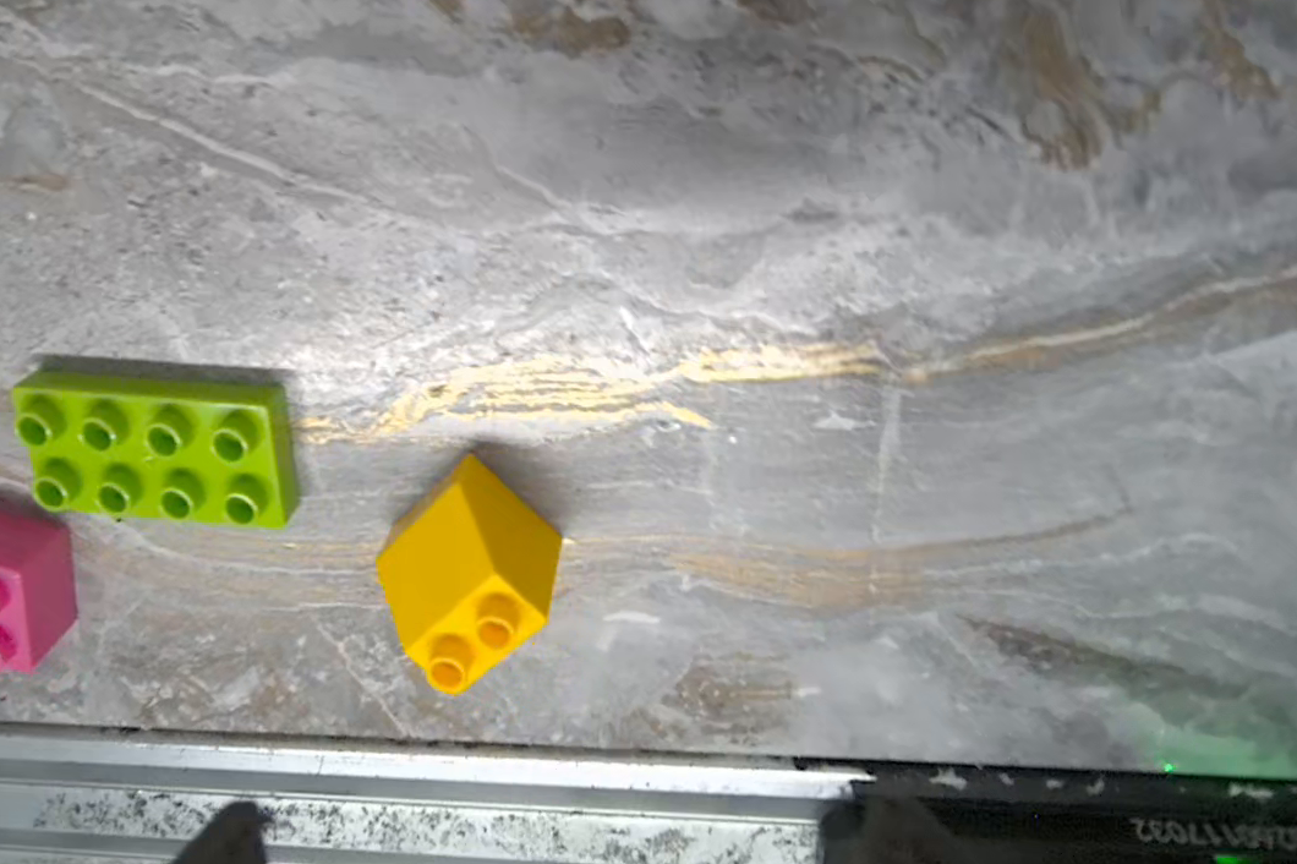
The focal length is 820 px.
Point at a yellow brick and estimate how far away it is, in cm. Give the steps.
Pixel: (468, 563)
Edge pixels: (401, 644), (534, 511)
Apparent span = √((534 - 401)² + (644 - 511)²) = 188 px
Real span ≈ 4.1 cm
Distance from the camera = focal length × real span / apparent span = 820 × 4.1 / 188 = 17.9 cm
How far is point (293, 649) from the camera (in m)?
0.229
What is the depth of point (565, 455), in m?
0.194
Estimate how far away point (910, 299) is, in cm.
17.0
